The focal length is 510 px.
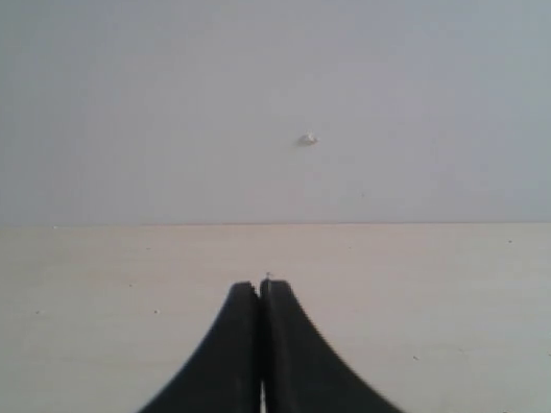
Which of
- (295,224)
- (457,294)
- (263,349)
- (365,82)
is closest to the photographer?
(263,349)

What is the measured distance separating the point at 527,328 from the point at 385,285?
141 millimetres

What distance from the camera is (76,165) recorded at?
65.6cm

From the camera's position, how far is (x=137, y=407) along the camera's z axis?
399 mm

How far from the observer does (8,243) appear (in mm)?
634

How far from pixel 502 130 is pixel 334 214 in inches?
9.85

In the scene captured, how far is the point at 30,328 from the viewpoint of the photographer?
1.581 feet

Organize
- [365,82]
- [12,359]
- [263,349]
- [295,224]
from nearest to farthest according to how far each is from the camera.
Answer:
1. [263,349]
2. [12,359]
3. [365,82]
4. [295,224]

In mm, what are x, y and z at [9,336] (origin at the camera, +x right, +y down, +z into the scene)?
(-242, 118, 469)

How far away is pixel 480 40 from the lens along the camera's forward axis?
2.132 feet

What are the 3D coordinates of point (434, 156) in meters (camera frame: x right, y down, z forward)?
(0.217, -0.068, 0.713)

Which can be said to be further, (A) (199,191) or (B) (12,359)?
(A) (199,191)

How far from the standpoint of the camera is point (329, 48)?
63.1 centimetres

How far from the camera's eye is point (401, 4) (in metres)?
0.619

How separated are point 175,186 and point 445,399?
41.3cm

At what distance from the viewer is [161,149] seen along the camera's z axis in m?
0.661

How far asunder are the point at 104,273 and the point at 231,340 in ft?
1.714

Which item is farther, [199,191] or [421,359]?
[199,191]

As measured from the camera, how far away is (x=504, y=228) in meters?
0.752

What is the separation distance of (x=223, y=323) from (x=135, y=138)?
590 mm

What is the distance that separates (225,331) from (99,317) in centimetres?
44.7

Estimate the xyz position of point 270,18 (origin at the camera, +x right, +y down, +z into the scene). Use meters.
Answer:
(-0.006, -0.225, 0.606)

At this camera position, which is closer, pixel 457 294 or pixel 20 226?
pixel 457 294
